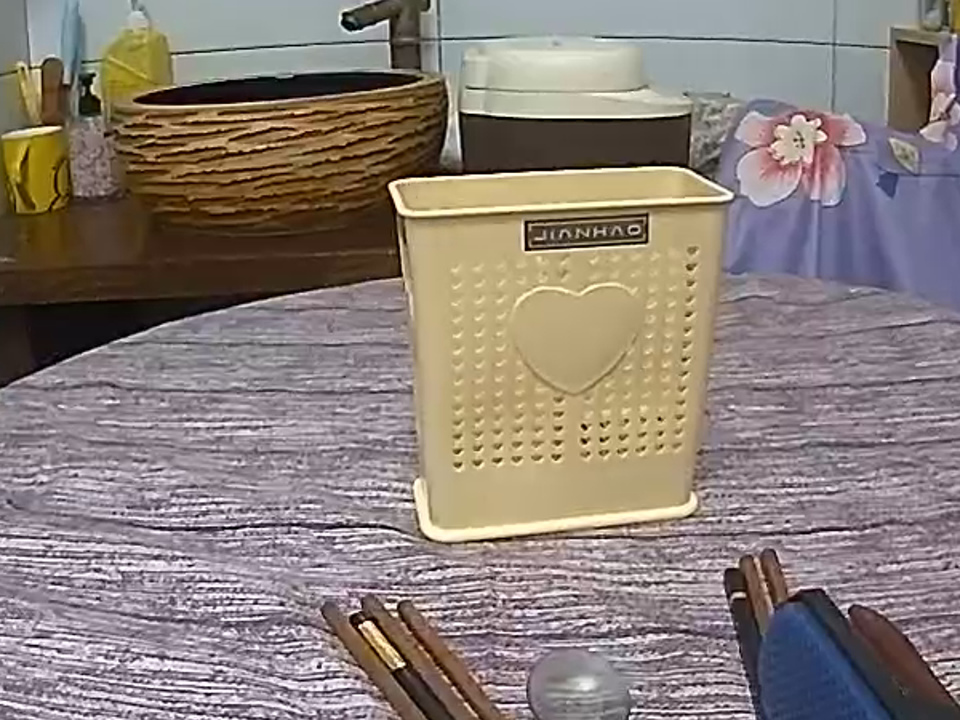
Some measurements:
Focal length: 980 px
Pick the cream perforated utensil holder at pixel x=565, y=295 as your reference: is the woven basket at pixel x=271, y=149 to the left or to the right in the frame?
Left
In the image, to move the woven basket at pixel x=271, y=149 to the cream perforated utensil holder at pixel x=565, y=295, is the direction down or up?
Down
Is the width of the cream perforated utensil holder at pixel x=565, y=295 smaller than 7 cm? Write 1 for yes and 0 for no.
0
With the camera as the reference point, is the woven basket at pixel x=271, y=149 closer or farther than the cream perforated utensil holder at pixel x=565, y=295?
Farther
